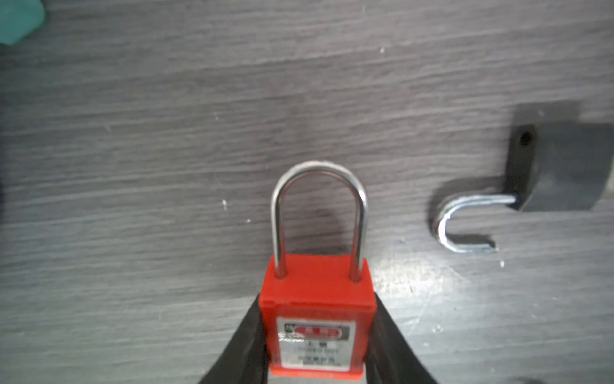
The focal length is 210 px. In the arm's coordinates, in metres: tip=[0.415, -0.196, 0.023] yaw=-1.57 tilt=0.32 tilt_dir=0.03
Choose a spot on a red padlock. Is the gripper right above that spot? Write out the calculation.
Red padlock: pixel (318, 299)
Going straight down, the gripper lands at: (313, 307)
Offset right in the picture: about 0.002 m
Offset up in the picture: about 0.018 m
Picture right, in the arm's axes = (cos(yaw), sin(yaw)) = (cos(-1.57), sin(-1.57)) = (0.001, -1.000)
Picture up, in the arm's axes = (-sin(yaw), cos(yaw)) = (1.000, 0.001)
Move = offset right * picture right + offset up * picture up = 0.002 * (0.001, -1.000) + 0.018 * (1.000, 0.001) = (0.018, -0.002) m
Goal = tip + move = (0.415, -0.196) + (0.018, -0.002) = (0.433, -0.198) m
Distance to move = sqrt(0.018^2 + (-0.002)^2) = 0.018 m
Lined up (within 0.02 m)? 0.018 < 0.02, so yes
